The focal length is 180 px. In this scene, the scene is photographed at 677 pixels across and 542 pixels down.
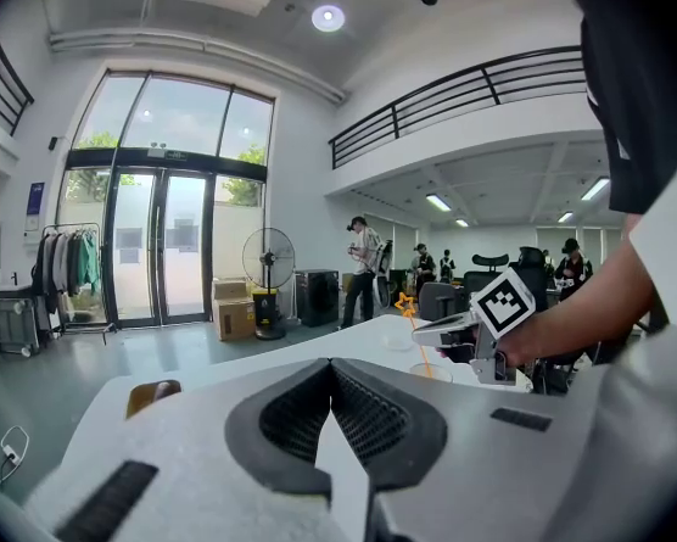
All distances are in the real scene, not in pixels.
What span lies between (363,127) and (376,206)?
7.159 ft

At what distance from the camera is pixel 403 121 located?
2513mm

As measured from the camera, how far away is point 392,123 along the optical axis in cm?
260.4

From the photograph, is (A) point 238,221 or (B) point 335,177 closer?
(A) point 238,221

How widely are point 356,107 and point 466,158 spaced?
102.20 inches

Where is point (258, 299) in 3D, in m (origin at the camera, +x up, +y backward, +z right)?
(-0.432, -2.640, -1.214)

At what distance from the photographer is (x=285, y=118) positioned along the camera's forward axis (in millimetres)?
3042

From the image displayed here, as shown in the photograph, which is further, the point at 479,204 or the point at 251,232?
the point at 479,204

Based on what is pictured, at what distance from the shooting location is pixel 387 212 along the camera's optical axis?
17.391 ft

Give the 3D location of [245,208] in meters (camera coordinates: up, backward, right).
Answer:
(1.133, -2.998, -1.681)

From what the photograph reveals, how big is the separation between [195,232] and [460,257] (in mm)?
7051

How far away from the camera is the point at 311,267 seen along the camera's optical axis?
12.211 feet

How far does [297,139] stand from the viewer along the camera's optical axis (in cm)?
327.8

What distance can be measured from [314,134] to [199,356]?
14.960 feet

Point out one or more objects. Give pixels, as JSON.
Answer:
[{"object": "glass doors", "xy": [163, 250]}, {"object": "blue sign", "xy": [35, 204]}]

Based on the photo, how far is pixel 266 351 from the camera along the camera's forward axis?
1.98 meters

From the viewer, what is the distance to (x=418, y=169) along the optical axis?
9.748 ft
